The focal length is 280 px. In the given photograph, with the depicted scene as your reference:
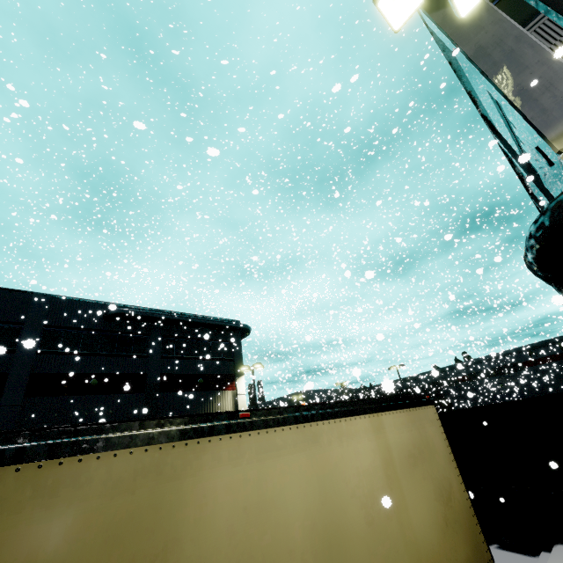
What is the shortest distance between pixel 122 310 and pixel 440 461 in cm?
2291

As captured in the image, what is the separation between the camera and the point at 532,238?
523cm

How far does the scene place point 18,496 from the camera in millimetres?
1902

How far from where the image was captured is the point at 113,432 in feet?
7.91

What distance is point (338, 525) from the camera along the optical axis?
3289 millimetres

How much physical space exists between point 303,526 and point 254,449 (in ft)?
3.11

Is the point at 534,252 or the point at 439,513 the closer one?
the point at 439,513

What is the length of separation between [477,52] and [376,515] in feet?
33.4

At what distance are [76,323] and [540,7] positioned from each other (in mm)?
26077

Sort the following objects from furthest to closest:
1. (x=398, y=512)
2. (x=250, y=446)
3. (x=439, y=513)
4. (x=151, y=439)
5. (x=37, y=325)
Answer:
(x=37, y=325) → (x=439, y=513) → (x=398, y=512) → (x=250, y=446) → (x=151, y=439)

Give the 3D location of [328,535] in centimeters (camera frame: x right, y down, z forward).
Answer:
(53, 285, 316)

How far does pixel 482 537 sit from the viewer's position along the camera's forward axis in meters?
4.91

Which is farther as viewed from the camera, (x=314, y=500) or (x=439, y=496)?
(x=439, y=496)

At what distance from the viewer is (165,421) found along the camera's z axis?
2695 millimetres

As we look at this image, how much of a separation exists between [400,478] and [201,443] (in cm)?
334

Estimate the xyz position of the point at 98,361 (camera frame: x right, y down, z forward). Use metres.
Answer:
(-13.38, 5.90, 20.64)

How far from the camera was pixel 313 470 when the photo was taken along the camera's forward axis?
3.42m

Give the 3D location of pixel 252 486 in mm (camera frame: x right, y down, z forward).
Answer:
(-294, 2100, 2891)

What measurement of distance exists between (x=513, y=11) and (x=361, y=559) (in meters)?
11.6

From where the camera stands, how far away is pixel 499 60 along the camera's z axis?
21.8 ft

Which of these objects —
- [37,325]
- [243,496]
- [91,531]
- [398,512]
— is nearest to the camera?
[91,531]

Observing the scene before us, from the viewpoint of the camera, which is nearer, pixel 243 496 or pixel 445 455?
pixel 243 496

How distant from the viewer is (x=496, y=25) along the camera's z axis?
6855mm
